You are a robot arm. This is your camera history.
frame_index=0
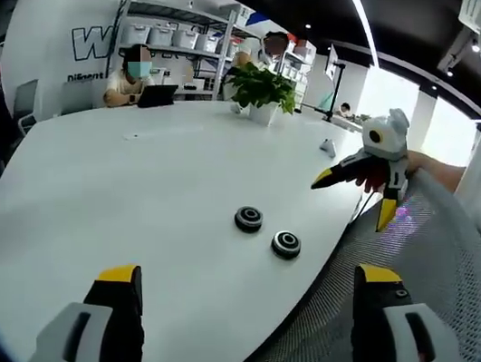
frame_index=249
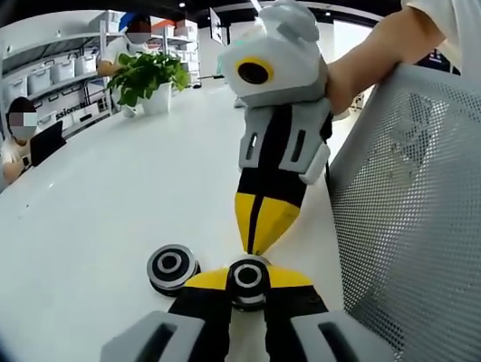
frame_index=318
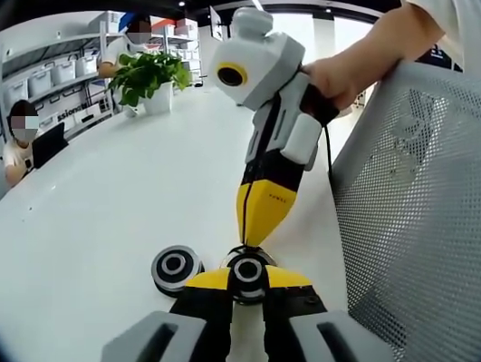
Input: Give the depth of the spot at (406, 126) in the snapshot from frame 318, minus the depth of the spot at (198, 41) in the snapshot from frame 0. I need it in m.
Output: -1.838 m
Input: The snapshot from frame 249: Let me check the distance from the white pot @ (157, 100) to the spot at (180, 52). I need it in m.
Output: roughly 3.829 m
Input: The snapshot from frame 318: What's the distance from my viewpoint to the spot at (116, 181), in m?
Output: roughly 0.290 m
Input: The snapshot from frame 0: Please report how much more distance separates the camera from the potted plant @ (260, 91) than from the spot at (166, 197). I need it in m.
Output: roughly 0.539 m
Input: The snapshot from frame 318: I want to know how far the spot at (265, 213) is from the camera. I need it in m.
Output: roughly 0.127 m
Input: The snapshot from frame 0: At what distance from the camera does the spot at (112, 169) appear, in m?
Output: roughly 0.349 m
